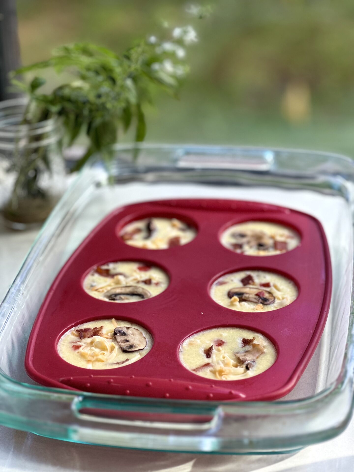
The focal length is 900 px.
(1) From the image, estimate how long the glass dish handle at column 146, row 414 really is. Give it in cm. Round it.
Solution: 10 cm
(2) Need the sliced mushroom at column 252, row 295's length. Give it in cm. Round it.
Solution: 4 cm
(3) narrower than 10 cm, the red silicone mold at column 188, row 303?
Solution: Nope
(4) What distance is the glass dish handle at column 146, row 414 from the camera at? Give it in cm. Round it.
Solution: 58 cm
